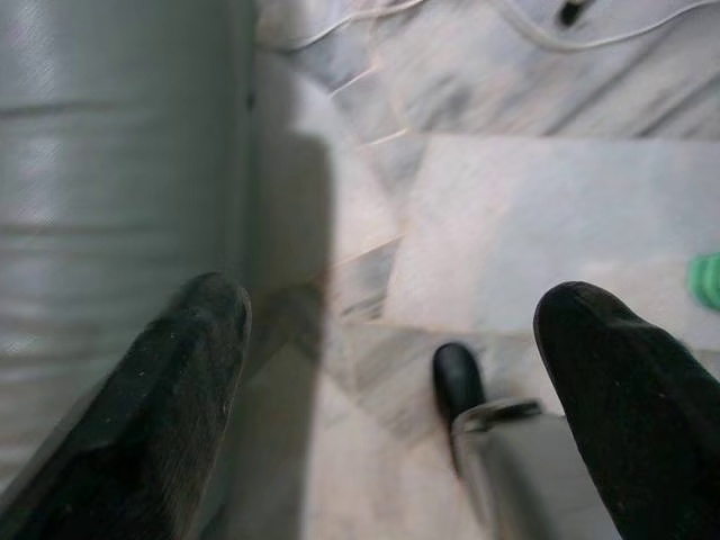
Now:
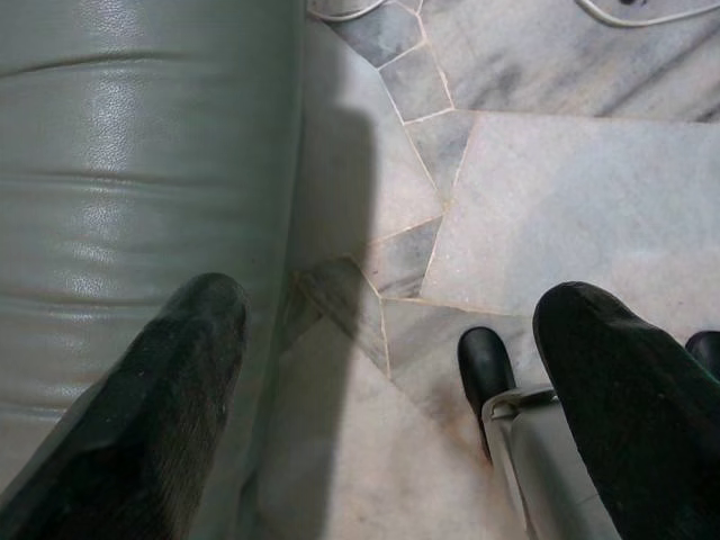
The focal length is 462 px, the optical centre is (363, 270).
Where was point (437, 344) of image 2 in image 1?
[401, 365]
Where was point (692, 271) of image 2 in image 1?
[642, 281]
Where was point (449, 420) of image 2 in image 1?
[417, 439]
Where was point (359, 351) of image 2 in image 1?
[325, 376]
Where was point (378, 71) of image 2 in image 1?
[332, 96]
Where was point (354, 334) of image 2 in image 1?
[319, 359]
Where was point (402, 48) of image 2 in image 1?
[354, 74]
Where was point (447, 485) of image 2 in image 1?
[418, 505]
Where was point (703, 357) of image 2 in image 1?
hidden
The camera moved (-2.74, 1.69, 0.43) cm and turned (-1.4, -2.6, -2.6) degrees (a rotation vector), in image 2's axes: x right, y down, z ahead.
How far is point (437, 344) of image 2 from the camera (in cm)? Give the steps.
Same point in image 1: (401, 365)
Lens distortion: small
With the camera's turn undone = (401, 365) rotated by (1.4, 2.6, 2.6) degrees = (418, 356)
Shift in x = 418 - 437 = -19 px
Pixels from centre = 418 - 363 = 55 px
Depth = (focal length * move right - pixels from centre * move ahead) / shift = (462 * (-2.74) - 55 * 0.43) / (-19) = (-1265.88 - 23.65) / (-19) = -1289.53 / (-19) = 67.9 cm
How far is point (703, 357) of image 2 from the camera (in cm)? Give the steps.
Same point in image 1: hidden, so can't triangulate
Depth ≈ 60.3 cm
